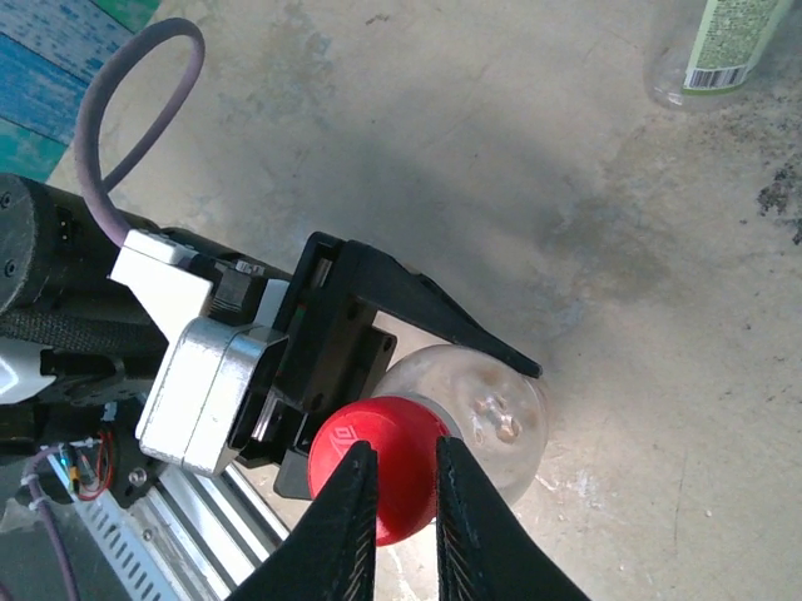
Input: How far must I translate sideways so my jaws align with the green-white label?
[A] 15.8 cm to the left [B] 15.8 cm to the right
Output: [B] 15.8 cm to the right
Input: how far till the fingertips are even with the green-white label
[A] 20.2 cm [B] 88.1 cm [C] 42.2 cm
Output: [A] 20.2 cm
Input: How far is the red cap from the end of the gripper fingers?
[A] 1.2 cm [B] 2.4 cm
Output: [A] 1.2 cm
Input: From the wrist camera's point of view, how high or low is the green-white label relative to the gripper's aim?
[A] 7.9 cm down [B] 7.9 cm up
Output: [B] 7.9 cm up
